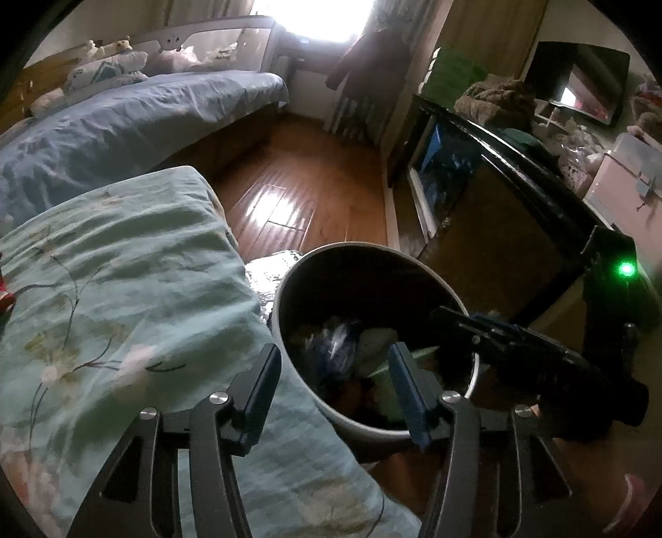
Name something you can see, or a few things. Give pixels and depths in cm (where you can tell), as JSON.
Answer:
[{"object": "bin", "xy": [373, 432], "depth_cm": 16.1}, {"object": "blue snack bag", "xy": [333, 347]}, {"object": "green bedspread", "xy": [123, 289], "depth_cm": 15.6}]

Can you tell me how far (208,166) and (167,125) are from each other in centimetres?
37.6

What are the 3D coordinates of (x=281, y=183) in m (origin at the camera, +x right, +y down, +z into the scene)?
(-0.257, -0.466, 1.188)

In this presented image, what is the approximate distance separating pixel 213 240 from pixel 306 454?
0.185 meters

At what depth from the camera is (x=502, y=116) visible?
56.4 centimetres

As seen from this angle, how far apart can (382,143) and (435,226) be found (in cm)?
130.3

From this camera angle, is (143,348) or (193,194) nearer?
(143,348)

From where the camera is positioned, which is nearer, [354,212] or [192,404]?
[192,404]

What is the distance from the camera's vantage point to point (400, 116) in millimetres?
1311

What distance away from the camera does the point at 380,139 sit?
5.555 ft

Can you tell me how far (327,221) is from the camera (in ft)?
3.543

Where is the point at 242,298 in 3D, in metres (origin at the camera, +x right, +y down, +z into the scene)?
(-0.069, 0.014, 0.187)

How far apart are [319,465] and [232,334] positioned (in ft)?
0.330

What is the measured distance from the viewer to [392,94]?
1391 millimetres

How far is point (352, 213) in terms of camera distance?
116.1 cm

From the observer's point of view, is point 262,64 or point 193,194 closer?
point 193,194

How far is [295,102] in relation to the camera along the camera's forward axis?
5.953 feet

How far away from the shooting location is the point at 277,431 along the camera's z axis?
0.433 ft
